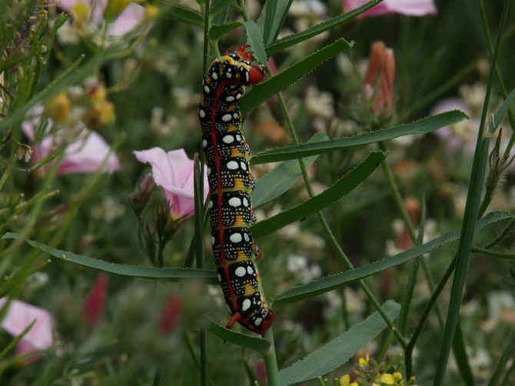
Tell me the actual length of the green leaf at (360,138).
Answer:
51 millimetres.
